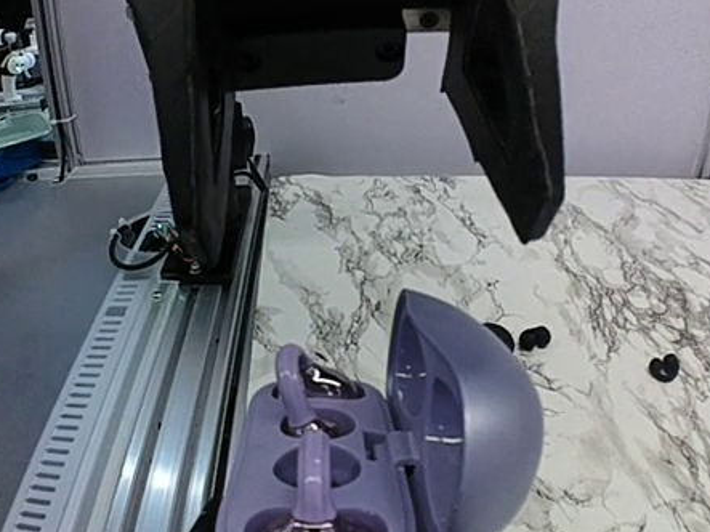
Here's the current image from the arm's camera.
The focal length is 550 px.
Prompt: What's the range from the camera to the point at column 395, row 93? (Unit: centimetres)
Response: approximately 72.8 centimetres

Prompt: Estimate depth: the point at column 53, row 125. (Unit: centimetres)
Response: approximately 68.6 centimetres

Prompt: please estimate depth for the point at column 619, row 32
(Unit: centimetres)
Response: approximately 69.6 centimetres

Prompt: How long would a straight line from the point at column 162, row 180 to the point at column 404, row 366 be? (Unit: centimetres)
Response: approximately 66.0 centimetres

